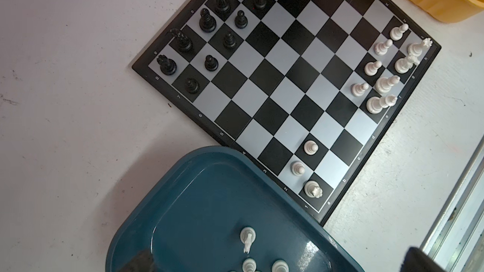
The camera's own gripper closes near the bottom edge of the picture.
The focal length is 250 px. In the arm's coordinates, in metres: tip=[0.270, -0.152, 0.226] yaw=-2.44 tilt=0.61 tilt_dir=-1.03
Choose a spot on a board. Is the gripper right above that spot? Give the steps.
Board: pixel (276, 98)
Going straight down, the gripper lands at: (253, 193)
Gap right in the image: about 0.026 m
Gap up in the image: about 0.106 m
Image right, in the arm's axes = (cos(yaw), sin(yaw)) = (cos(-2.44), sin(-2.44)) = (-0.764, -0.645)
Image up, in the arm's axes = (-sin(yaw), cos(yaw)) = (0.645, -0.764)
Move = gap right * image right + gap up * image up = 0.026 * (-0.764, -0.645) + 0.106 * (0.645, -0.764) = (0.049, -0.098) m
New position = tip + move = (0.270, -0.152) + (0.049, -0.098) = (0.319, -0.250) m
Distance to move = sqrt(0.049^2 + (-0.098)^2) = 0.110 m
Lined up (within 0.02 m)? 0.110 >= 0.02, so no
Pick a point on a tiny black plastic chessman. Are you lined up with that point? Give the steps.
Tiny black plastic chessman: pixel (208, 23)
Going straight down, the gripper lands at: (253, 193)
Gap right in the image: about -0.055 m
Gap up in the image: about 0.186 m
Image right, in the arm's axes = (cos(yaw), sin(yaw)) = (cos(-2.44), sin(-2.44)) = (-0.764, -0.645)
Image up, in the arm's axes = (-sin(yaw), cos(yaw)) = (0.645, -0.764)
Move = gap right * image right + gap up * image up = -0.055 * (-0.764, -0.645) + 0.186 * (0.645, -0.764) = (0.162, -0.107) m
New position = tip + move = (0.270, -0.152) + (0.162, -0.107) = (0.432, -0.259) m
Distance to move = sqrt(0.162^2 + (-0.107)^2) = 0.194 m
Lined up (within 0.02 m)? 0.194 >= 0.02, so no
